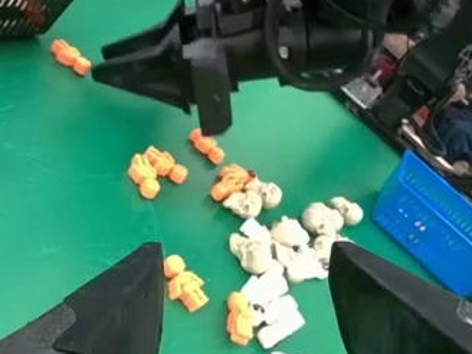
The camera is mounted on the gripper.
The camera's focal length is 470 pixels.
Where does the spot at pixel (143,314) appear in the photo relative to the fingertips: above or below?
In the photo, the spot at pixel (143,314) is below the fingertips.
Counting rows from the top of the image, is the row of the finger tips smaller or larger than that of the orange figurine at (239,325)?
The row number is smaller for the finger tips.
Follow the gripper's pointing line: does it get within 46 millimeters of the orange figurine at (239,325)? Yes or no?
no
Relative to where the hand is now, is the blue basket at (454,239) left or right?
Right, I think.
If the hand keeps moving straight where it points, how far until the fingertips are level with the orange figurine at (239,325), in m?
0.12 meters from the fingertips.
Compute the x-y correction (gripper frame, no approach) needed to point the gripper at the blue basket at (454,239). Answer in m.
Move the gripper 0.23 meters to the right and 0.15 meters down.
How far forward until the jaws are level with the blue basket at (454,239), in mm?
310 millimeters more.
